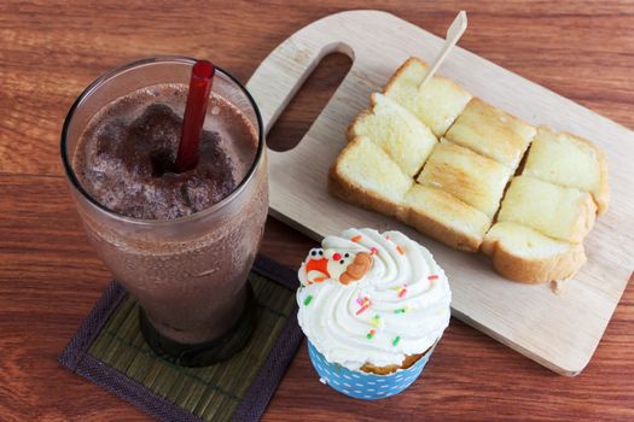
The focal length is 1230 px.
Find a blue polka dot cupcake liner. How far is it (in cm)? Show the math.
Position in the image: (365, 379)
Edge pixels: (318, 373), (414, 380)
Apparent size = sqrt((414 - 318)^2 + (380 - 373)^2) = 96 px
Actual size ≈ 4.5 cm
Depth = focal length * actual size / apparent size = 1230 * 4.5 / 96 = 57.7 cm
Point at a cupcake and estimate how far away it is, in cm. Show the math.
Position in the image: (371, 311)
Edge pixels: (368, 399), (373, 230)
Apparent size = sqrt((373 - 368)^2 + (399 - 230)^2) = 169 px
Actual size ≈ 7.5 cm
Depth = focal length * actual size / apparent size = 1230 * 7.5 / 169 = 54.6 cm
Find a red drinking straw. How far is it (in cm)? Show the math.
Position in the image: (195, 115)
Edge pixels: (182, 171), (205, 60)
Apparent size = sqrt((205 - 182)^2 + (171 - 60)^2) = 113 px
Actual size ≈ 4.4 cm
Depth = focal length * actual size / apparent size = 1230 * 4.4 / 113 = 47.9 cm
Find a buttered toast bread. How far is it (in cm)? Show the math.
Position in the image: (473, 176)
Edge pixels: (350, 125), (592, 224)
Apparent size = sqrt((592 - 350)^2 + (224 - 125)^2) = 261 px
Actual size ≈ 13.4 cm
Depth = focal length * actual size / apparent size = 1230 * 13.4 / 261 = 63.1 cm
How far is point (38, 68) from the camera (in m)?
0.674
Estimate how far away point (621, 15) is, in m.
0.704
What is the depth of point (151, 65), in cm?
52.0
